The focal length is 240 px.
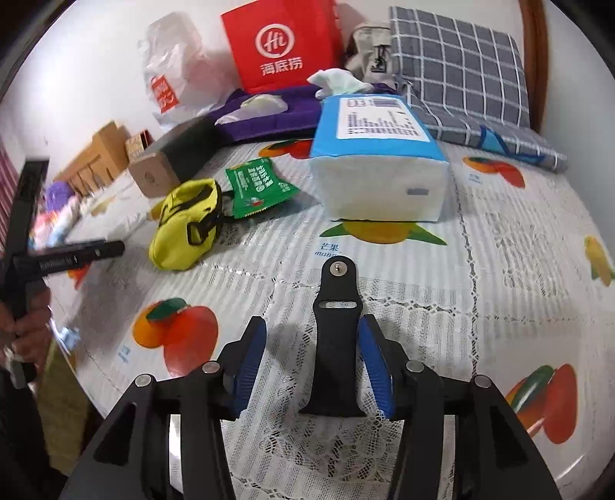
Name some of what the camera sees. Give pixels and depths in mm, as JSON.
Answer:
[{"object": "yellow pouch", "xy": [188, 227], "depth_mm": 154}, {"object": "green packet", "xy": [257, 184], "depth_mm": 211}, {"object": "black watch strap", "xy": [332, 346], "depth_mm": 118}, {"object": "blue tissue pack", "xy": [379, 169], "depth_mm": 133}, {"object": "counter", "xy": [499, 269], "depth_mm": 125}]

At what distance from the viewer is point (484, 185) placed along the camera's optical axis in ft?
0.588

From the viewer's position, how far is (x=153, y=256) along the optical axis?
6.12 inches

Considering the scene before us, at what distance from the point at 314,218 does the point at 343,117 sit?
0.088 metres

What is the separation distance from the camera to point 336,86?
10.25 inches

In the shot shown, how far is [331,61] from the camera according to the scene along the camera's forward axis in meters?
0.348

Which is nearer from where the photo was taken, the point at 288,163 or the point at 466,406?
the point at 466,406

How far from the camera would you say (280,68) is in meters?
0.377

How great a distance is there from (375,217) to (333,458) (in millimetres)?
153

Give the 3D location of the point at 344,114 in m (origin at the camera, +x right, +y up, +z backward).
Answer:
(0.028, 0.126, -0.172)

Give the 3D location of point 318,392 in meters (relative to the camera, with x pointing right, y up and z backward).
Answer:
(0.003, -0.065, -0.104)

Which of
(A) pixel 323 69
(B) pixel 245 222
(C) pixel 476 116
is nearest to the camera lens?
(B) pixel 245 222

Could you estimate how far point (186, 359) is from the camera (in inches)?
4.87

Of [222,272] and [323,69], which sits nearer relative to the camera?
[222,272]

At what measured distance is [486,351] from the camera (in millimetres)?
98

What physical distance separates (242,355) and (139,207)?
30.6cm

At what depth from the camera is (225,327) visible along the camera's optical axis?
0.135 meters

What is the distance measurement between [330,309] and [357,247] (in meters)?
0.047
